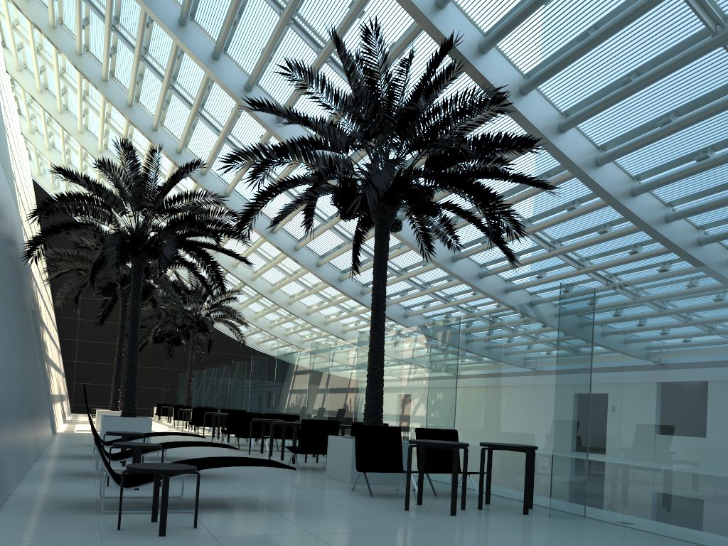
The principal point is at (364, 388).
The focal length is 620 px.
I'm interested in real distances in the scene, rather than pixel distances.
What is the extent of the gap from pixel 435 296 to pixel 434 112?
10819mm

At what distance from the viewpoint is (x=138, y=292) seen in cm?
1374

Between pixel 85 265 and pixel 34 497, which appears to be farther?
pixel 85 265

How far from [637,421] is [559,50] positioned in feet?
21.3

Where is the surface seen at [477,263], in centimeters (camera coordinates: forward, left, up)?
(1734, -317, 349)

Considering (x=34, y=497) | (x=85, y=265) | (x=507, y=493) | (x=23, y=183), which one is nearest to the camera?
(x=34, y=497)

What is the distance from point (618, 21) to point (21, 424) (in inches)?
386

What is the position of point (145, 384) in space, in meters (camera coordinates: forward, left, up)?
(37.13, 13.10, 0.24)

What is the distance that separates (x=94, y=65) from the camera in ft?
61.9

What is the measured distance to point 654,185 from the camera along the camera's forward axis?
1092 cm

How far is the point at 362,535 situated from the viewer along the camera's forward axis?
529cm

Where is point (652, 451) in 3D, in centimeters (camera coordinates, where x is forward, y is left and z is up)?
(633, -295, -64)

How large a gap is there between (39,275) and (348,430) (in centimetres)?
1547

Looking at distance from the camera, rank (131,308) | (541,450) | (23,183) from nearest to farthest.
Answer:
1. (541,450)
2. (131,308)
3. (23,183)

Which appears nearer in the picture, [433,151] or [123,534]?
[123,534]

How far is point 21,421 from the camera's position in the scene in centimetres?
850

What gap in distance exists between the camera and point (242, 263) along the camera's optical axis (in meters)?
26.9

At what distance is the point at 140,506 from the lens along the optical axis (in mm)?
6079

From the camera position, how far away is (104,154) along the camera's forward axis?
2457cm

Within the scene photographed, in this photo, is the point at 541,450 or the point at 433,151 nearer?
the point at 541,450

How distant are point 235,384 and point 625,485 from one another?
1766 centimetres

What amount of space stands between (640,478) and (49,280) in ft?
59.4

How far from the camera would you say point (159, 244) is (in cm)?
1347
